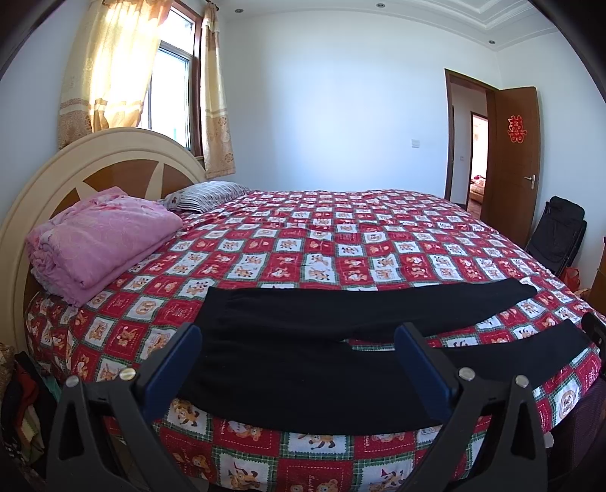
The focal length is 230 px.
Question: When you look at this photo, can you tell me which of the two, the striped pillow near (208, 195) or the spot at pixel (222, 287), is positioned farther away from the camera that took it?
Answer: the striped pillow near (208, 195)

Question: Tell which is farther away: the folded pink blanket near (99, 238) or the headboard near (114, 162).
Answer: I think the headboard.

Question: quick q: the red checked cartoon quilt near (341, 242) farther from cam than the spot at pixel (225, 452)? Yes or no?
Answer: yes

Question: The red checked cartoon quilt near (341, 242) is how far from the striped pillow near (208, 195)?
Answer: Around 0.90 m, point to point.

Question: camera to the spot at pixel (253, 73) distance pls
Answer: The spot at pixel (253, 73) sits about 1.90 m away.

